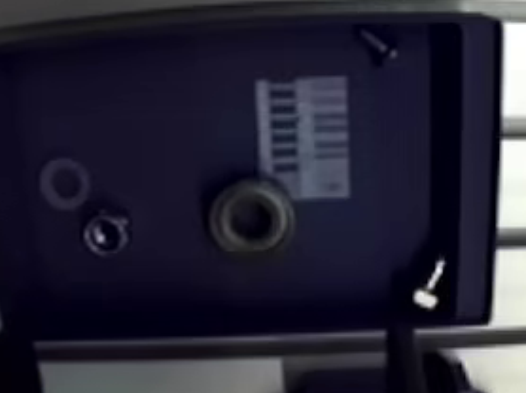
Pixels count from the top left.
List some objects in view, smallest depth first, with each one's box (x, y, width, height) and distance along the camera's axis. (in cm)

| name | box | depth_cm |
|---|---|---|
| black screw | [356, 26, 41, 40] | 26.9 |
| silver metal nut | [83, 212, 46, 45] | 29.5 |

